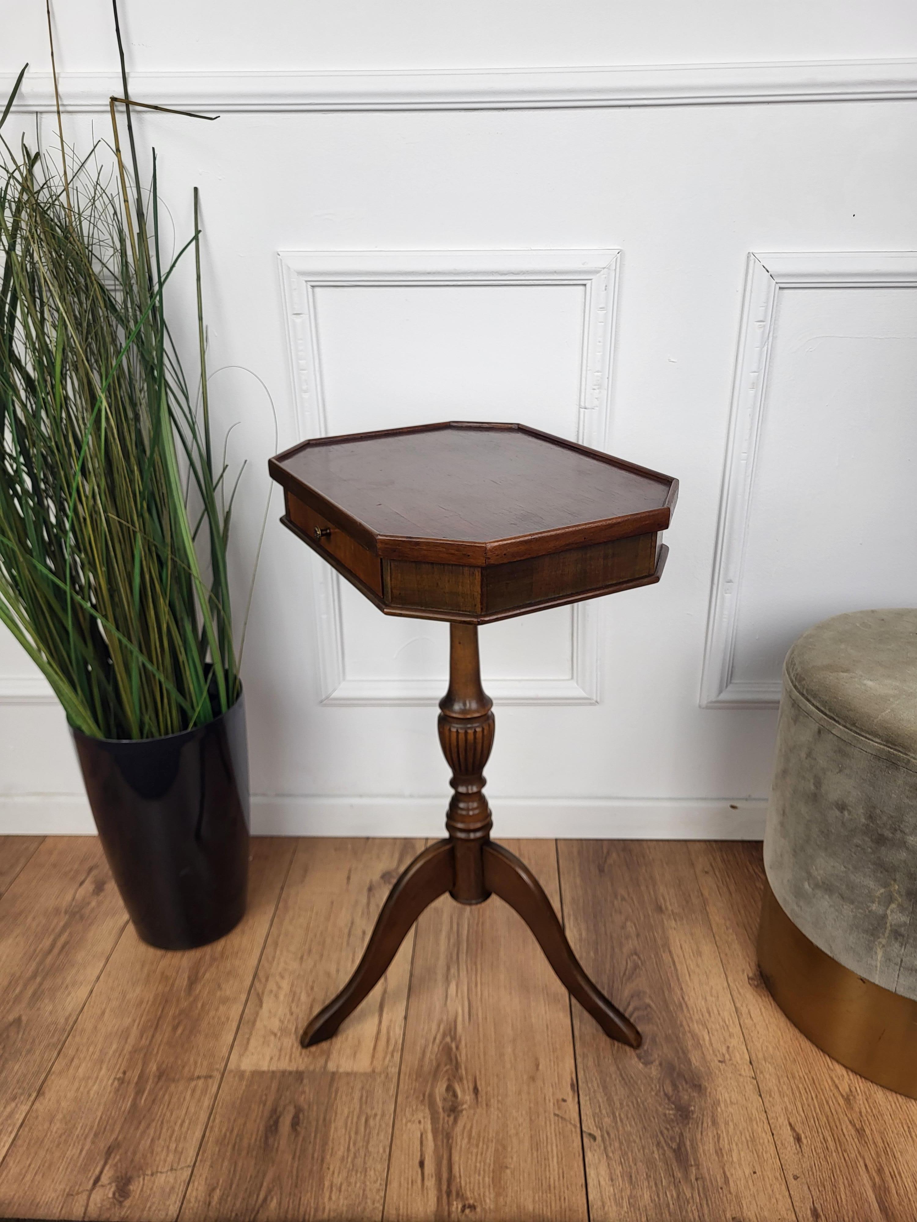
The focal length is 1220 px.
Input: How long is the white wall panel at (467, 375) at its longest point (m)?
Output: About 0.60 meters.
Input: Quick check: width of the white wall panel at (467, 375) (m)?
Output: About 0.41 meters.
Input: Hey, how wide's the dark glossy vase (m)?
Output: About 0.19 meters.
Input: What's the depth of the white wall panel at (467, 375) in this frame (m)?
Output: About 1.62 meters.
